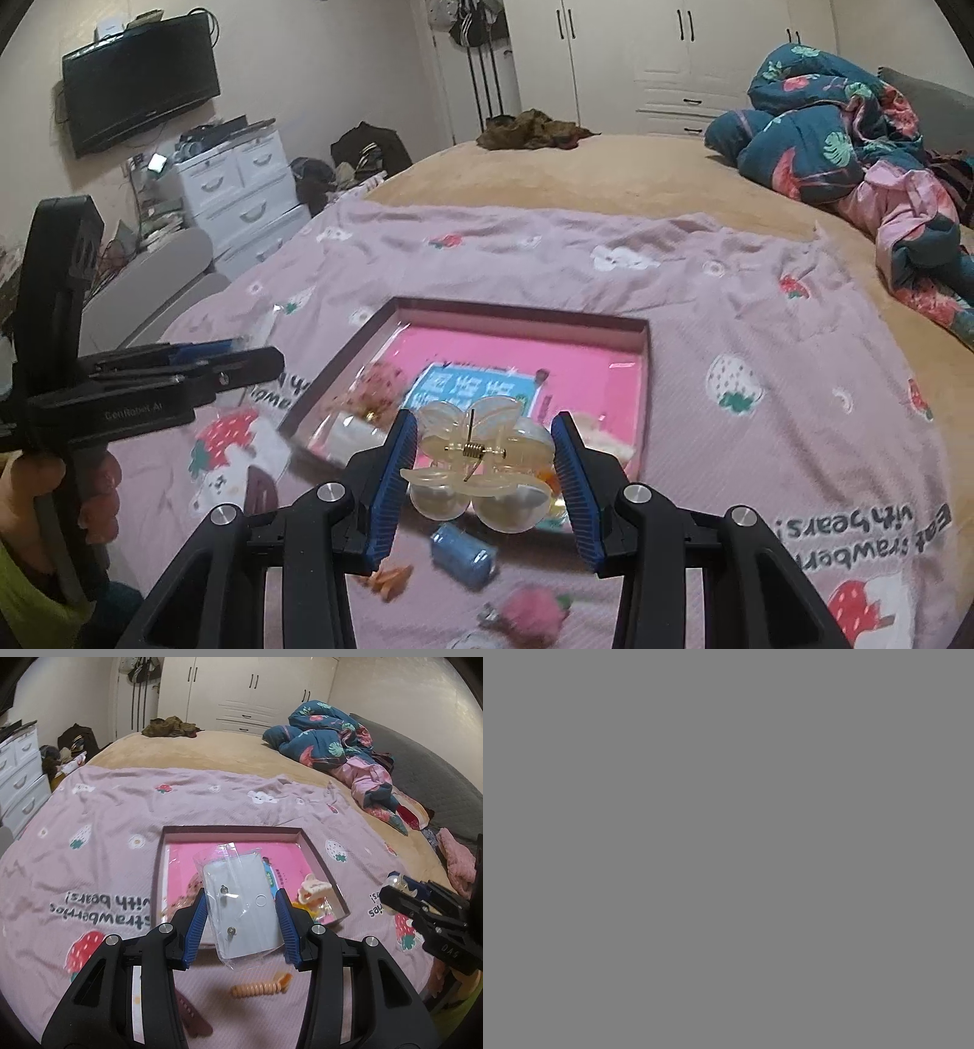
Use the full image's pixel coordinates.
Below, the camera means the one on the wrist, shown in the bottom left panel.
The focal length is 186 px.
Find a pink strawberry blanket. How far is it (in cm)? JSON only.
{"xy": [91, 826], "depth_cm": 31.5}
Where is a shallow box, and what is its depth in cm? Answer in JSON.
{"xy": [211, 832], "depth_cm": 36.4}
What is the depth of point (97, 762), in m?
0.612
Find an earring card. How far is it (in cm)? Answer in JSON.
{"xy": [243, 908], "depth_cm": 10.8}
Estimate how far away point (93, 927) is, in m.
0.193
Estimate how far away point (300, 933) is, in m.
0.076
